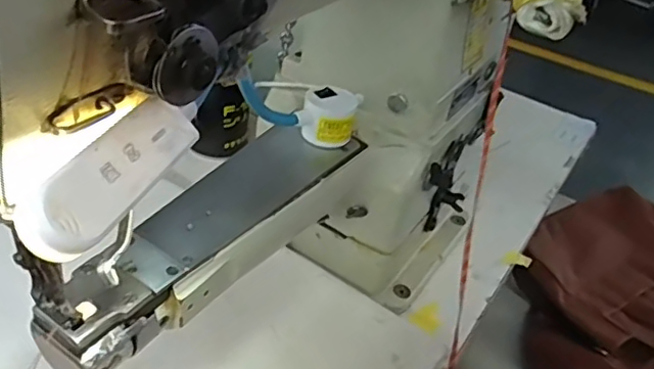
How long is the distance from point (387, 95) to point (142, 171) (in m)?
0.274

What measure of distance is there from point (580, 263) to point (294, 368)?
49.6 cm

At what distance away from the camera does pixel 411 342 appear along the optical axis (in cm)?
46.1

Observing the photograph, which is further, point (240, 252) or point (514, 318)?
point (514, 318)

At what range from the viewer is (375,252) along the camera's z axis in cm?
48.7

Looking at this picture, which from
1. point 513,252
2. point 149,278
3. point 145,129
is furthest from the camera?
point 513,252

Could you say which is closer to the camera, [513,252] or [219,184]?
[219,184]

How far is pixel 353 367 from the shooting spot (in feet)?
1.437

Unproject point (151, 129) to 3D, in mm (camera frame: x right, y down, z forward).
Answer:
(-61, -19, 205)

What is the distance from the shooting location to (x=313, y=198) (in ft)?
1.262

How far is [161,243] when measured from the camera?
325mm

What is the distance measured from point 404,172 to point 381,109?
0.162 feet

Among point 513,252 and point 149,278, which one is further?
point 513,252

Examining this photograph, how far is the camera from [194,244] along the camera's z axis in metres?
0.329

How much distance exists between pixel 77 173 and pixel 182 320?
0.546ft

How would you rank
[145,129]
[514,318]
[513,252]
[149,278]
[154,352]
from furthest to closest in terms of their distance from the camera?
[514,318]
[513,252]
[154,352]
[149,278]
[145,129]

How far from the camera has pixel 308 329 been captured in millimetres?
453

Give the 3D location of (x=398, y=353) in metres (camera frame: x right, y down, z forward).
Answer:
(0.053, 0.126, 0.452)

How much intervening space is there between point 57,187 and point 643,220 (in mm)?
853

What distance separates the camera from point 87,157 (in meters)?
0.178

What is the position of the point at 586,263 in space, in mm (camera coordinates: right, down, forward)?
(334, 101, 785)

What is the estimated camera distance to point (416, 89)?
1.387 ft

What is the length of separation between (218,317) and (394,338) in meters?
0.135
